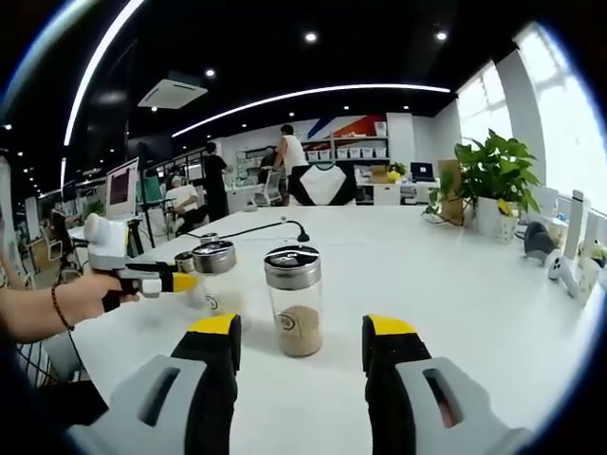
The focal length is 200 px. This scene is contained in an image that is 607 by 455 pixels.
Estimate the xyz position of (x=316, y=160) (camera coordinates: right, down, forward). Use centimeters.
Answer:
(38.0, -172.1, 490.8)

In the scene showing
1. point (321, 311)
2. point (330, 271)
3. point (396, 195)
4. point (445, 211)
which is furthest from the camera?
point (396, 195)

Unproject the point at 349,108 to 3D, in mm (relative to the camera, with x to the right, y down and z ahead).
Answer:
(1241, -3088, 4404)

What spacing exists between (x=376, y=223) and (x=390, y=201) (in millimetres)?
2083

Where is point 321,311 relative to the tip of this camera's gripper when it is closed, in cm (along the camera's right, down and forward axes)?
(0.9, 3.2, 6.8)

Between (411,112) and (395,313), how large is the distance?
17.601ft

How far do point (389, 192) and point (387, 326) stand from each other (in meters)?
2.747

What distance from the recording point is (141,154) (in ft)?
4.497

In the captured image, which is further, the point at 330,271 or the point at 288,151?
the point at 288,151

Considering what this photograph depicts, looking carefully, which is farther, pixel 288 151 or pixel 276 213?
pixel 288 151

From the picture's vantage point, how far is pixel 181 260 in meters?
0.270

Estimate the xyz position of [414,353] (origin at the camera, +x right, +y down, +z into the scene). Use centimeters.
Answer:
(4.7, 5.2, 6.2)

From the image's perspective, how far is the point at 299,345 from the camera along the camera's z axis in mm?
189

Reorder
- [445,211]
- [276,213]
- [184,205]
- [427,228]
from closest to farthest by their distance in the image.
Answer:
[427,228] → [445,211] → [276,213] → [184,205]

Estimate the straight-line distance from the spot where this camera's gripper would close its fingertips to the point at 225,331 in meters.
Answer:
0.066

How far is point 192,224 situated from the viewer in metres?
2.173

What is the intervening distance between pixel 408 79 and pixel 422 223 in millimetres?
3840

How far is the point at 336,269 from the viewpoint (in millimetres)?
397

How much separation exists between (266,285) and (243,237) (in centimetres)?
34.1

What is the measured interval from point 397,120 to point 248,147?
410.5 cm

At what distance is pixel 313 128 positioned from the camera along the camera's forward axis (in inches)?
193.16

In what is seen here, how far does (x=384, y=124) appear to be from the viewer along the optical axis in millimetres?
4112

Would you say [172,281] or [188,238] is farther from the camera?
[188,238]

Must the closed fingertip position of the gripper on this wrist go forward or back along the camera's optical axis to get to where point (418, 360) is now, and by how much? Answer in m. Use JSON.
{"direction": "back", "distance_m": 0.073}

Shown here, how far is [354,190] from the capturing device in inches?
48.74

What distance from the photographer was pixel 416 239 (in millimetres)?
511

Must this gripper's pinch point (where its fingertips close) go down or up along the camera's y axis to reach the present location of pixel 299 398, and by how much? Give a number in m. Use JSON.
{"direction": "down", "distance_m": 0.108}
